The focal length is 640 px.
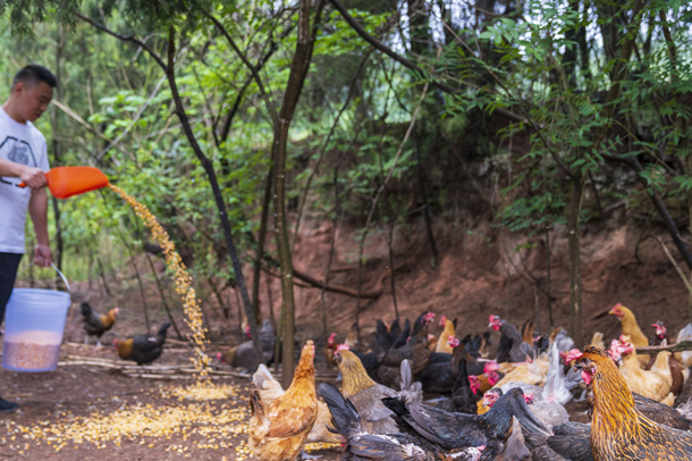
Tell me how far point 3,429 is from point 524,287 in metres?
5.24

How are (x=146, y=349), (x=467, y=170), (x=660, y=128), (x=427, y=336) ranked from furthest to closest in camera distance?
(x=467, y=170)
(x=146, y=349)
(x=427, y=336)
(x=660, y=128)

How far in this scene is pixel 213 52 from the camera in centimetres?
642

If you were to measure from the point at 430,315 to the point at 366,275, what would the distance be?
3190 millimetres

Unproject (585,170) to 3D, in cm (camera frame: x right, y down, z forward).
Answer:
(147, -37, 402)

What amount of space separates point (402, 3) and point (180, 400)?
3.48 metres

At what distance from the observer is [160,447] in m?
3.92

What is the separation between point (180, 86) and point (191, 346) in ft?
9.72

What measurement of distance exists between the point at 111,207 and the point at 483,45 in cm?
393

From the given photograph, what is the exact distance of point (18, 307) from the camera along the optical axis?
452cm

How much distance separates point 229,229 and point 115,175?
91.5 inches

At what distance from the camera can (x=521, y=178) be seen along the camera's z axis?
198 inches

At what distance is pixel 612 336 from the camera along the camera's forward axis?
20.1 ft

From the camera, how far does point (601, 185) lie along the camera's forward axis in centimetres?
679

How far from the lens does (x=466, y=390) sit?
3.98 meters

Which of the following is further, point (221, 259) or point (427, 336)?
point (221, 259)

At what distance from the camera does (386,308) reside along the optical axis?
8.15m

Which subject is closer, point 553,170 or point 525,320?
point 553,170

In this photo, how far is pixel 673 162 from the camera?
589 cm

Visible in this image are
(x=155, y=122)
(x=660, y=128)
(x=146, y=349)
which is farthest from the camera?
(x=155, y=122)

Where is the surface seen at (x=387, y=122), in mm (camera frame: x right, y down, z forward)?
(507, -1339, 7868)

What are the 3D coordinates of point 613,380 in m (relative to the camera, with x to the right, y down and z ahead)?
(1.05, 0.59, 2.62)

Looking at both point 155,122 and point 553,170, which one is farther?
point 155,122
